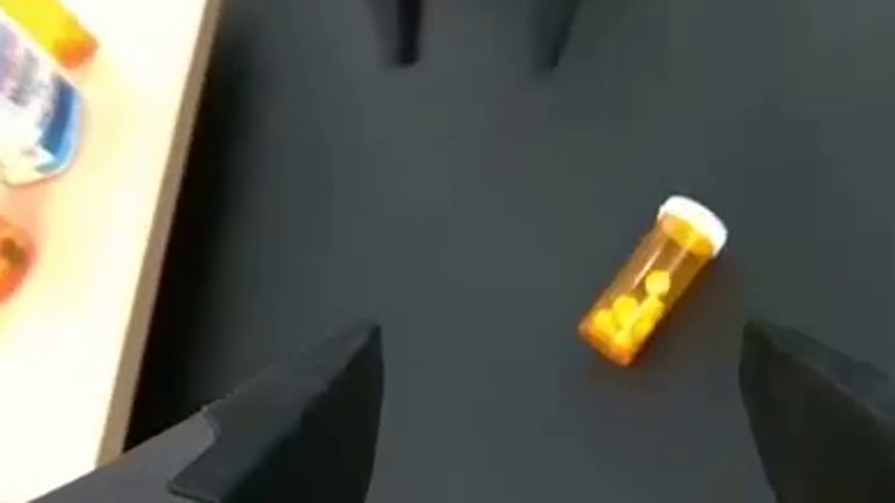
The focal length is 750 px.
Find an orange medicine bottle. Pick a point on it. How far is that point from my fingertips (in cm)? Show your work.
Where the fingertips would meet: pixel (559, 362), depth ≈ 11.0 cm
Orange medicine bottle: pixel (681, 243), depth ≈ 27.3 cm
Forward = object depth - fingertip depth = 27.3 - 11.0 = 16.3 cm
Right of the fingertips ≈ 6.0 cm
Down from the fingertips ≈ -1.5 cm
Distance = √(forward² + right² + down²) = √(16.3² + 6.0² + (-1.5)²) = 17.4 cm
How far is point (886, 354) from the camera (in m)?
0.259
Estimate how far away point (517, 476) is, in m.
0.269
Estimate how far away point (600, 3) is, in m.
0.373
